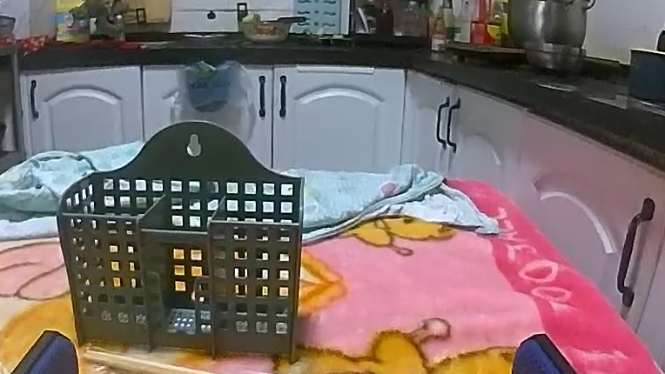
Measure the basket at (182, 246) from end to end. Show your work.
Real span ≈ 17.4 cm
Edges: (176, 348), (182, 122)
Span in pixels = √((182 - 176)² + (348 - 122)²) = 226 px
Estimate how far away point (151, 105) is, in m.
1.612
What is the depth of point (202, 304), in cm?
38.1
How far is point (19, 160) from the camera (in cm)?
157.4
